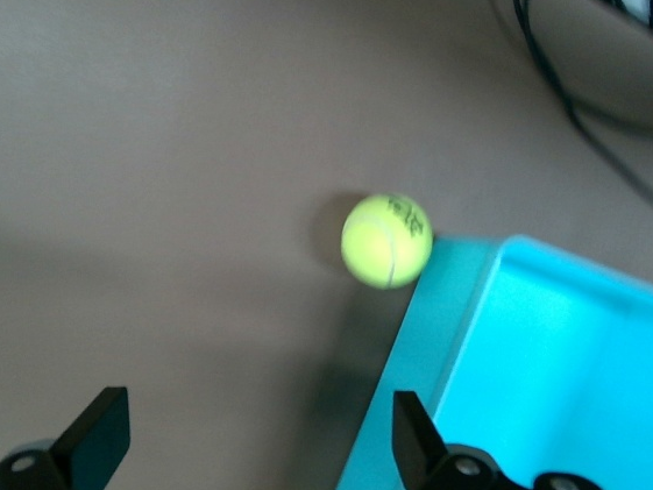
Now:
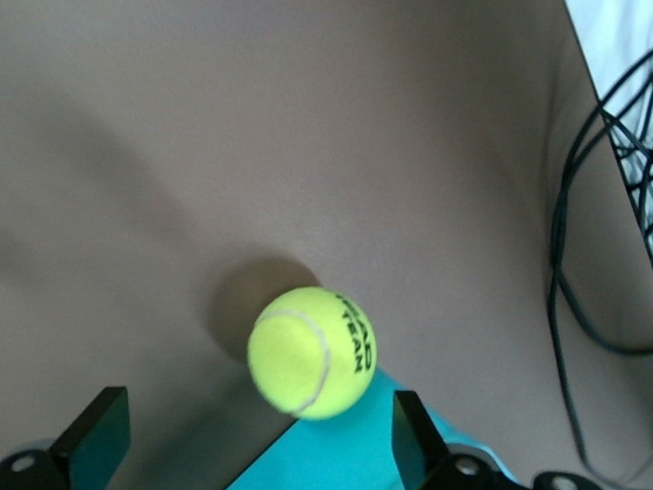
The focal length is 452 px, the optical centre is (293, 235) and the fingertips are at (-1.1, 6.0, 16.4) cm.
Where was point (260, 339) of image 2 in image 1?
[346, 247]
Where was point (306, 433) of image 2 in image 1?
[417, 298]
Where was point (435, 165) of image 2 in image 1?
[412, 76]
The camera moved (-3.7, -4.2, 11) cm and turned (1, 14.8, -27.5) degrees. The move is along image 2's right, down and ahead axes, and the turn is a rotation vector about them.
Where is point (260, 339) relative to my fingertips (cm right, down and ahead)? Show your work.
Match in image 1: (346, 247)
Lens distortion: small
With the camera's turn undone = (346, 247) rotated by (-1, -14.8, 27.5) degrees = (219, 250)
Parallax in y = 250 - 339 = -89 px
Pixels from centre = 250 - 235 = 15 px
Depth = (focal length × move down - pixels from centre × move ahead) / parallax = (452 × (-4.2) - 15 × 11) / (-89) = (-1898.4 - 165) / (-89) = -2063.4 / (-89) = 23.2 cm
Right of the camera = (x - centre x) × depth / focal length = (260 - 293) × 23.2 / 452 = -1.7 cm
Down from the camera = (y - centre y) × depth / focal length = (339 - 235) × 23.2 / 452 = 5.3 cm
From the fingertips = (right, down, depth) - fingertips = (-1.7, 5.3, 23.2) - (-1.1, 6.0, 16.4) = (-0.6, -0.7, 6.8) cm
Would the fingertips close on that exact spot? no
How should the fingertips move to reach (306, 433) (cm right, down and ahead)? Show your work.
Match in image 1: (417, 298)
Lens distortion: small
With the camera's turn undone = (417, 298) rotated by (-1, -14.8, 27.5) degrees = (258, 326)
Parallax in y = 326 - 433 = -107 px
Pixels from centre = 326 - 235 = 91 px
Depth = (focal length × move down - pixels from centre × move ahead) / parallax = (452 × (-4.2) - 91 × 11) / (-107) = (-1898.4 - 1001) / (-107) = -2899.4 / (-107) = 27.1 cm
Right of the camera = (x - centre x) × depth / focal length = (306 - 293) × 27.1 / 452 = 0.8 cm
Down from the camera = (y - centre y) × depth / focal length = (433 - 235) × 27.1 / 452 = 11.9 cm
From the fingertips = (right, down, depth) - fingertips = (0.8, 11.9, 27.1) - (-1.1, 6.0, 16.4) = (1.9, 5.9, 10.7) cm
Would the fingertips close on that exact spot? no
